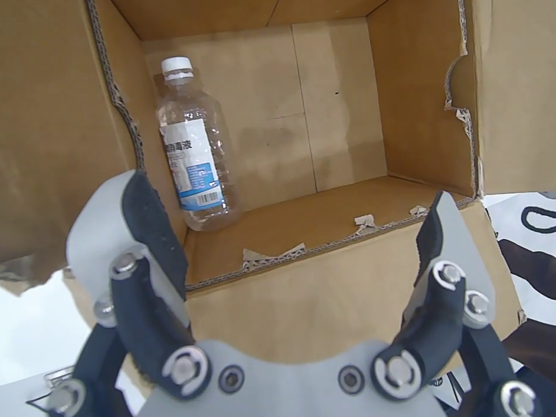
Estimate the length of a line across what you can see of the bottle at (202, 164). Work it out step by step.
True size ≈ 18.8 cm
Edge pixels: (175, 56), (218, 228)
Apparent size = √((218 − 175)² + (228 − 56)²) = 177 px
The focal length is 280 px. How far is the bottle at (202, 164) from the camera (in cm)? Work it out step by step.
Distance from the camera = focal length × true size / apparent size = 280 × 18.8 / 177 = 29.7 cm
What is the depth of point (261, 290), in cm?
22.0
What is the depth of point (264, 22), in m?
0.327
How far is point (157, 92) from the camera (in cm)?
32.2
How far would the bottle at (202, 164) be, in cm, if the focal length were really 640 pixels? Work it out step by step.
Distance from the camera = focal length × true size / apparent size = 640 × 18.8 / 177 = 68.0 cm
